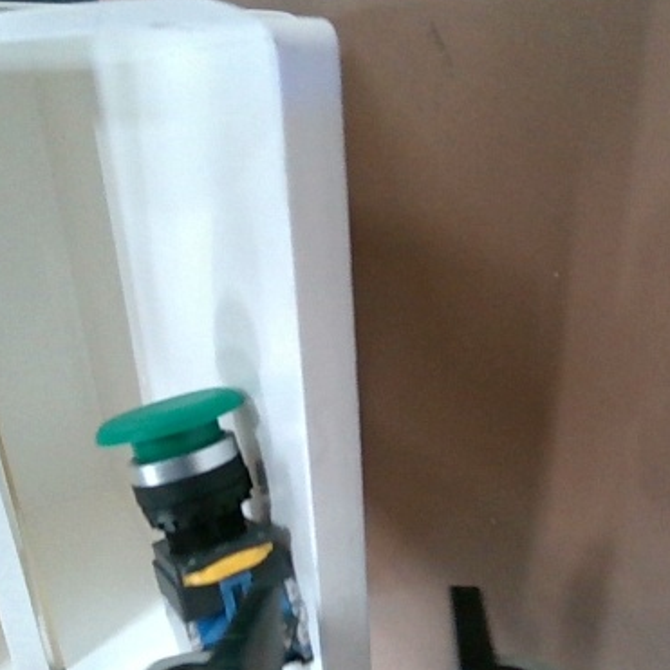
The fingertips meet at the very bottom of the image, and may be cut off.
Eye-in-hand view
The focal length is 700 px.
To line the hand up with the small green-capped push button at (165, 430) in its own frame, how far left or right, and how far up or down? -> left by 4.9 centimetres, then up by 5.0 centimetres
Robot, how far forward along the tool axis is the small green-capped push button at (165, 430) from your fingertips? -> 1.3 centimetres
